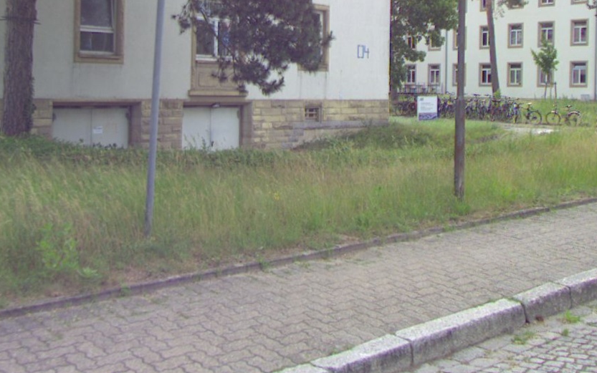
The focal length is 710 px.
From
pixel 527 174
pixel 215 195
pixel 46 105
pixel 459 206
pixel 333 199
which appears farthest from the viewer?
pixel 46 105

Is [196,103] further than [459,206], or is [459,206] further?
[196,103]

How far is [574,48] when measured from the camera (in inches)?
2492

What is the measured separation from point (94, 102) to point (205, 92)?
3.67 m

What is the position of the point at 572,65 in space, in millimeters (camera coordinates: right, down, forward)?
(23699, -10239, 63578)

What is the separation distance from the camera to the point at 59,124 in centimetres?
1867

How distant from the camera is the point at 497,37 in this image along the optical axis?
6829 centimetres

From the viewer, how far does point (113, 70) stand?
19.2 metres

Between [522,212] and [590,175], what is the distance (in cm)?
313

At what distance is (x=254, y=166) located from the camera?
8.82 m

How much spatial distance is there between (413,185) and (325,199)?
4.30 ft

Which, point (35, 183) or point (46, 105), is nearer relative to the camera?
point (35, 183)

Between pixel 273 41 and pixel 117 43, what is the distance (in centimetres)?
728

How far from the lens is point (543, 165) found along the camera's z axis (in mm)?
10655

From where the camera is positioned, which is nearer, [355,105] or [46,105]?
[46,105]

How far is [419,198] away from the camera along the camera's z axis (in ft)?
26.1

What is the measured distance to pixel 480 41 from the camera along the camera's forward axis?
230 ft

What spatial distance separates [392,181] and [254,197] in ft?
5.90

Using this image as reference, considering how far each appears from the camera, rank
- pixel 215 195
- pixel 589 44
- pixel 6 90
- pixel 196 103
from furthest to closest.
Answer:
pixel 589 44
pixel 196 103
pixel 6 90
pixel 215 195

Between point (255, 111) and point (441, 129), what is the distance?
7.15m

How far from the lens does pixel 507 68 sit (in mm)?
67901

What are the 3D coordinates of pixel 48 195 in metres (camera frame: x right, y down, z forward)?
(-2.03, 0.07, 5.65)

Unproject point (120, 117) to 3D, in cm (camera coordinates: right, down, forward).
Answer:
(-510, -187, 1993)
